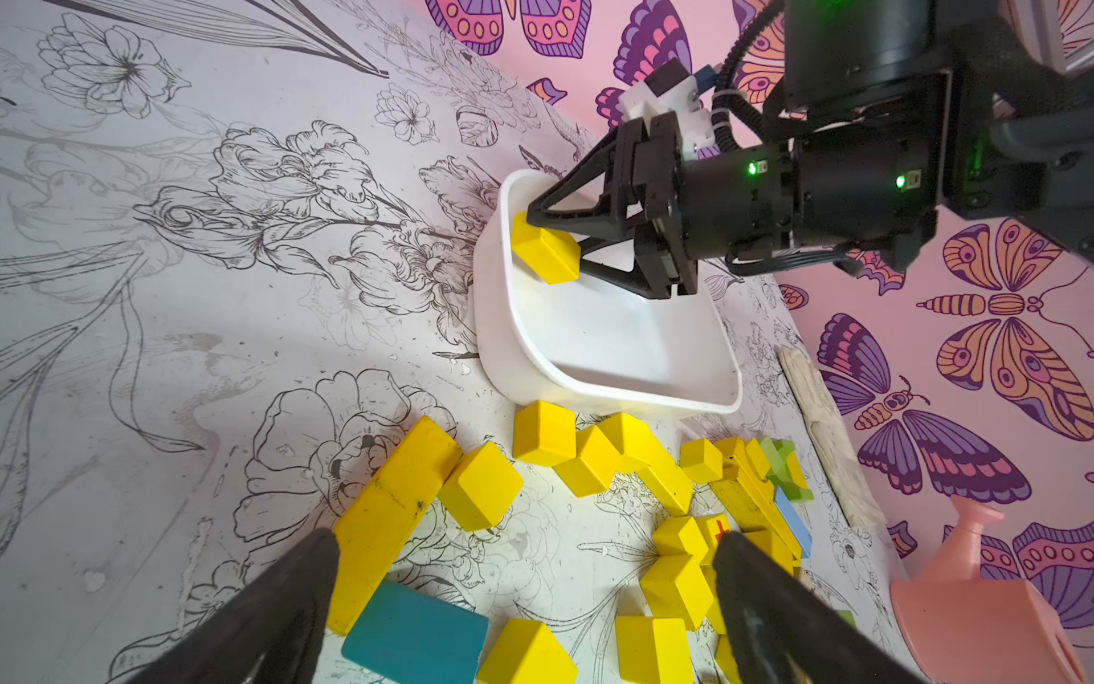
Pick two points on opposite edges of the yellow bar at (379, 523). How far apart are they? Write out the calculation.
True size: about 3.0 cm
Edges: (351, 505), (407, 541)
Apparent size = sqrt((407 - 351)^2 + (541 - 505)^2) = 67 px
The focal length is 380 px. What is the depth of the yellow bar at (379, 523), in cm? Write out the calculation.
Depth = focal length * true size / apparent size = 380 * 3.0 / 67 = 17.0 cm
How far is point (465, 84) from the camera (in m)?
0.407
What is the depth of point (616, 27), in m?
0.474
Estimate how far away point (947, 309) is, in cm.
59.5
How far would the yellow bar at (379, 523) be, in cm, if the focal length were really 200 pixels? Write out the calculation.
Depth = focal length * true size / apparent size = 200 * 3.0 / 67 = 9.0 cm
